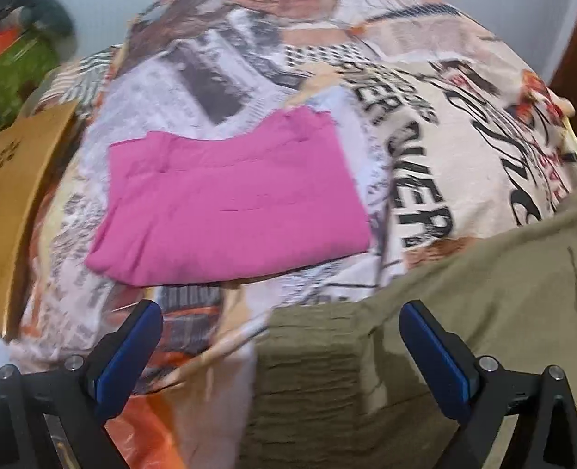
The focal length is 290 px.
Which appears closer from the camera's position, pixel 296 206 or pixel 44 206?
pixel 296 206

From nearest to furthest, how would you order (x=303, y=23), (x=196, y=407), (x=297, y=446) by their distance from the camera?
(x=297, y=446) < (x=196, y=407) < (x=303, y=23)

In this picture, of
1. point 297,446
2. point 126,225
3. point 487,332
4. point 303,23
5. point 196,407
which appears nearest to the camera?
point 297,446

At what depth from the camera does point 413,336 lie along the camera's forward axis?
0.093m

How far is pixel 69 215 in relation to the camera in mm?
241

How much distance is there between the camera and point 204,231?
0.225 metres

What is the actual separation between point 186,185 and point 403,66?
1.123ft

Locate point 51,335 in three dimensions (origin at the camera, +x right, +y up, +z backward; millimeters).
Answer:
(-198, -88, -166)

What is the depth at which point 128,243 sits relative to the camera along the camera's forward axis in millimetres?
217

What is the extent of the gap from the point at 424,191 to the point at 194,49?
0.375m

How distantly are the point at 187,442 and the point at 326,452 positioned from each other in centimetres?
11.9

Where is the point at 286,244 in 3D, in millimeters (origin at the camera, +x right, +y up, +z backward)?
(-1, -7, -211)

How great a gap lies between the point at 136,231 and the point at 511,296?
290mm

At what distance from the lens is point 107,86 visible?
33.8 cm

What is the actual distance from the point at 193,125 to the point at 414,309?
12.46 inches

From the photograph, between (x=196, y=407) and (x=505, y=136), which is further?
(x=505, y=136)

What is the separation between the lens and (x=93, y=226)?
0.244m

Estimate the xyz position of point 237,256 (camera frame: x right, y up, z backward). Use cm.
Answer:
(-3.9, -1.7, -21.4)

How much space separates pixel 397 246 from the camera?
180 millimetres

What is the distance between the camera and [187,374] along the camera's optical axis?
0.584ft

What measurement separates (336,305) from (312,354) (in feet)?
0.107

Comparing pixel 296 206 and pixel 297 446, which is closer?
pixel 297 446

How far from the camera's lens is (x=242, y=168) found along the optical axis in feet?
0.855
